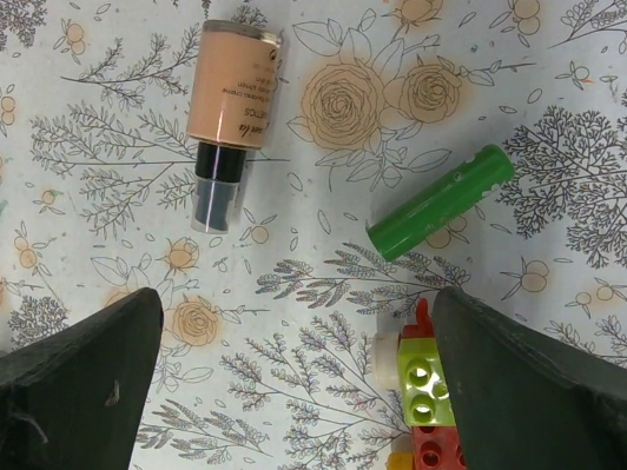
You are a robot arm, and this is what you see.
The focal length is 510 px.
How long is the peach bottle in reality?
95 millimeters
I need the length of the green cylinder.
68 millimeters
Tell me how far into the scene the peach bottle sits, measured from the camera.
219 millimeters
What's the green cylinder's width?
18 millimeters
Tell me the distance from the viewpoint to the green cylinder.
221 millimeters
